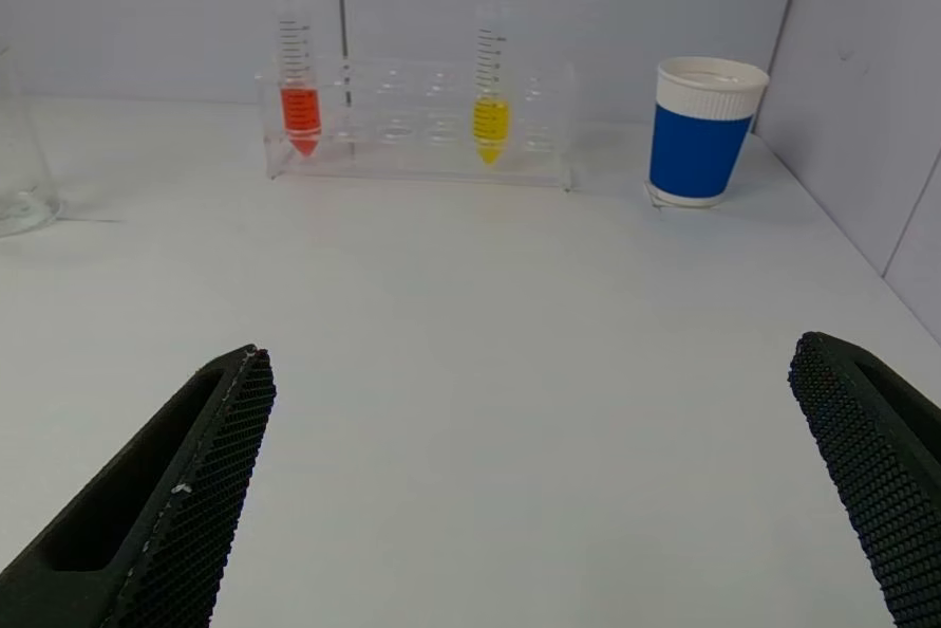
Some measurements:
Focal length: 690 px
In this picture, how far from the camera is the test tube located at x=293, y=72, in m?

0.536 m

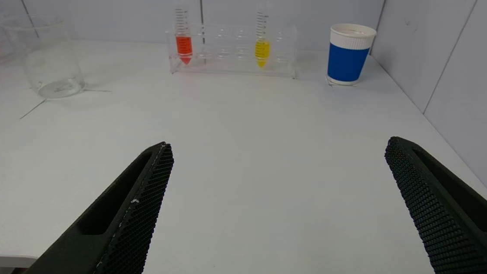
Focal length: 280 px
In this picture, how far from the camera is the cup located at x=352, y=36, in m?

0.455 m

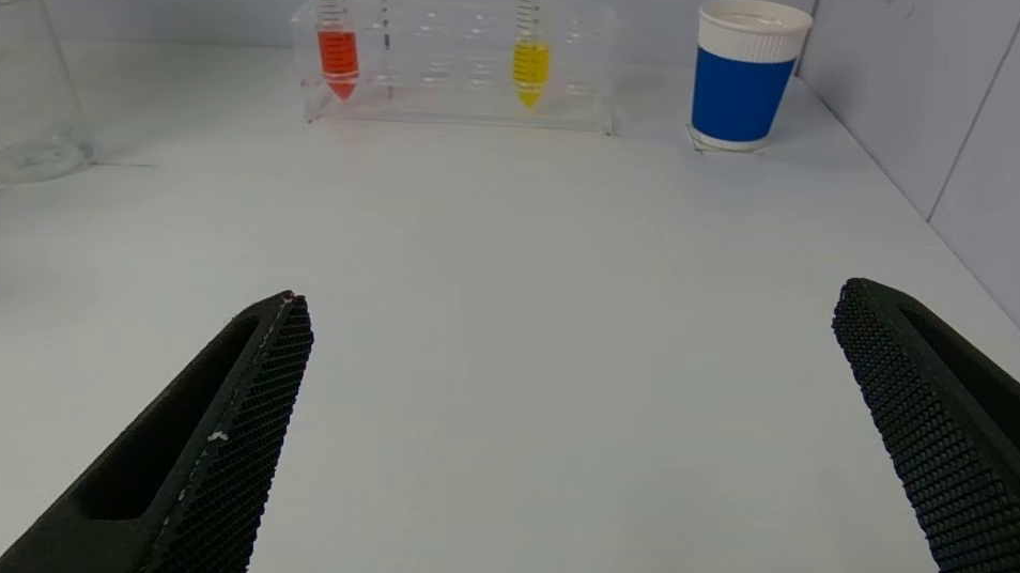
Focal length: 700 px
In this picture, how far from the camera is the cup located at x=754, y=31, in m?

0.454 m

